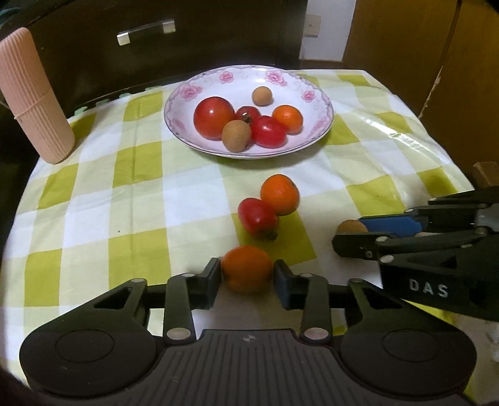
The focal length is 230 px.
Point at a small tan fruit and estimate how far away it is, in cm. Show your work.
Position in the image: (236, 133)
Opposite edges: (221, 136), (250, 136)
Size in the image = 250 − 221 = 29 px
True size ≈ 2.7 cm
Depth = focal length × true size / size in the image = 230 × 2.7 / 29 = 21.4 cm
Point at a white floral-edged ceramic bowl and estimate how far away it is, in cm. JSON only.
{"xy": [234, 83], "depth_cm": 28.3}
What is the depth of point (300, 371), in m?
0.05
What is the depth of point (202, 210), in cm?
19.9
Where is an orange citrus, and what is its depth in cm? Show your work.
Position in the image: (279, 192)
Opposite edges: (266, 180), (296, 208)
Size in the image = √((296 − 266)² + (208 − 180)²) = 41 px
True size ≈ 3.4 cm
Depth = focal length × true size / size in the image = 230 × 3.4 / 41 = 19.1 cm
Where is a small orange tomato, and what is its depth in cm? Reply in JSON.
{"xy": [286, 114], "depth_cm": 21.8}
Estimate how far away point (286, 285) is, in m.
0.11
